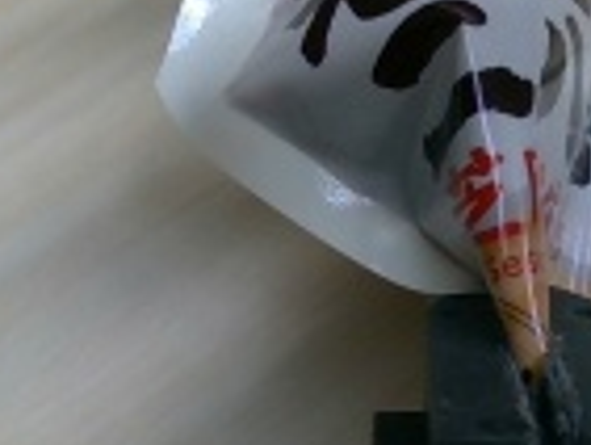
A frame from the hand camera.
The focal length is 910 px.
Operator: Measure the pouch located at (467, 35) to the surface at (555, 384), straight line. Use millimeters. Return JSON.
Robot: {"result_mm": 34}
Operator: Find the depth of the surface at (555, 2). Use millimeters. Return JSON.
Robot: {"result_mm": 93}
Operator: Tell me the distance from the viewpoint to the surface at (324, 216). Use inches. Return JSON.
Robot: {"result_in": 4.0}
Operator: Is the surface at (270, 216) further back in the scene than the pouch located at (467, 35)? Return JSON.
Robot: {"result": true}
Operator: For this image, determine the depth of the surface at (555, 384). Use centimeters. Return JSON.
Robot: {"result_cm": 8.4}
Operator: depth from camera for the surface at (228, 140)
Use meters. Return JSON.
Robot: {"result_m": 0.103}
